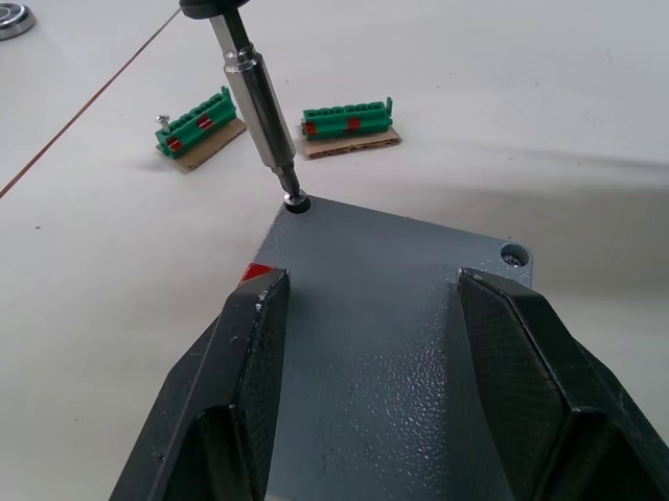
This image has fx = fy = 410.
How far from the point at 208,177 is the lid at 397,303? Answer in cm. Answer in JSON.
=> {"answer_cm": 14.7}
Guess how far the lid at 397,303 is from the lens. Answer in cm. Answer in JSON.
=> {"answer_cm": 9.9}
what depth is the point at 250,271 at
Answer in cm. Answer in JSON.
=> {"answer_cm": 10.2}
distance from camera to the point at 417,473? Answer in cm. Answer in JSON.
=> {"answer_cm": 8.0}
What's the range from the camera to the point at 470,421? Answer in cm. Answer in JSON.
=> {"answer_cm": 8.4}
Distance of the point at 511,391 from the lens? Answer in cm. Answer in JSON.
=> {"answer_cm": 7.0}
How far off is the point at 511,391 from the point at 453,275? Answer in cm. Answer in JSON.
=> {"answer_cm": 3.7}
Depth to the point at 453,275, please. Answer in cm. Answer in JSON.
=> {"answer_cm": 10.3}
